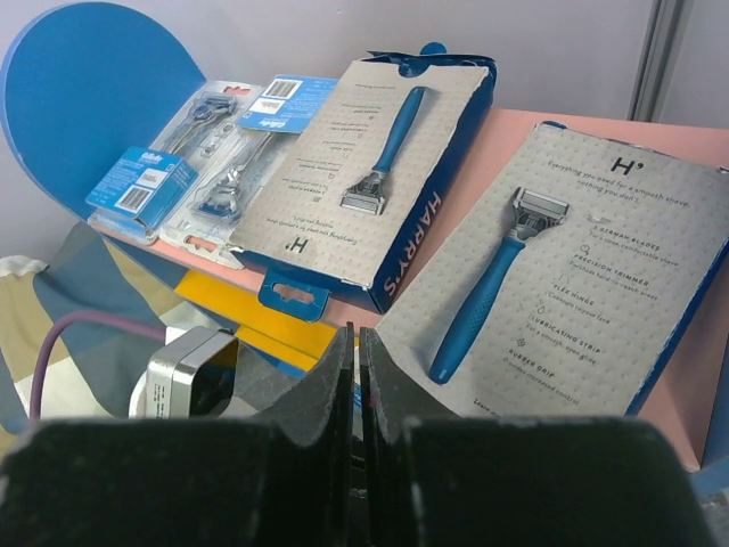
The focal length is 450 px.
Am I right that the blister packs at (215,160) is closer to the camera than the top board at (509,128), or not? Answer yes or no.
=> No
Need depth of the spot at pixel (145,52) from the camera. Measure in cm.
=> Maybe 42.7 centimetres.
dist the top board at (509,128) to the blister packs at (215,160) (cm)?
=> Roughly 24.8 centimetres in a straight line.
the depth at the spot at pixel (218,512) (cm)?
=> The depth is 3.0 centimetres.
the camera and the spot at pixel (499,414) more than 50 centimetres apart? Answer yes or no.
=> No
